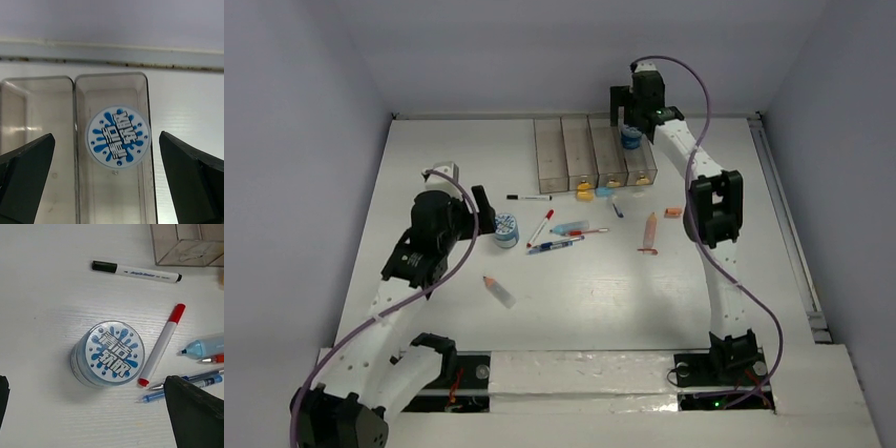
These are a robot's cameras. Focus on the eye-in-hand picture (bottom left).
**Give the straight-line distance between the red marker at (x=162, y=344) and the tool tip.
a) 4.8 in
b) 8.6 in**
b)

**The blue stick at (x=216, y=345) is on the left or the right of the end effector?
a) right
b) left**
a)

**Tool tip moves 7.5 in along its heading. Still short of the blue stick at (x=216, y=345) afterwards?
a) No
b) Yes**
a)

